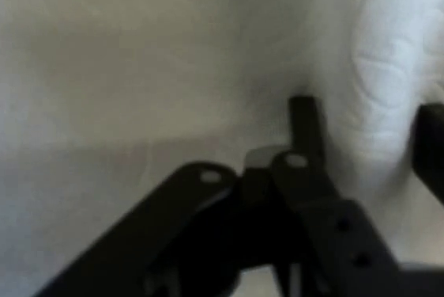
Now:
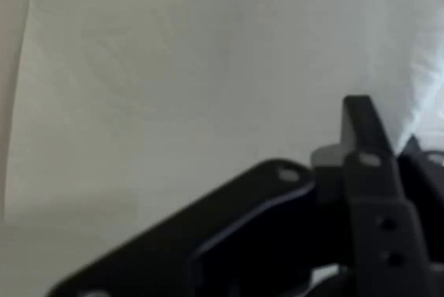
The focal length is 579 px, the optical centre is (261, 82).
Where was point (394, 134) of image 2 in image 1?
moved
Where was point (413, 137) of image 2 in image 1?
moved
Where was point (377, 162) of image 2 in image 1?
on the gripper
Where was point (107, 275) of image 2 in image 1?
on the gripper
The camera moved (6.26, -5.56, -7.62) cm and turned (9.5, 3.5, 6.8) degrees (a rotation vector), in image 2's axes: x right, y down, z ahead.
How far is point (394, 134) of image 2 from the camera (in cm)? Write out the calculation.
Same point in image 1: it moved, so can't triangulate
Estimated depth ≈ 14.6 cm
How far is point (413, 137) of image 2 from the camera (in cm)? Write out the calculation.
Same point in image 1: it moved, so can't triangulate
Estimated depth ≈ 14.3 cm
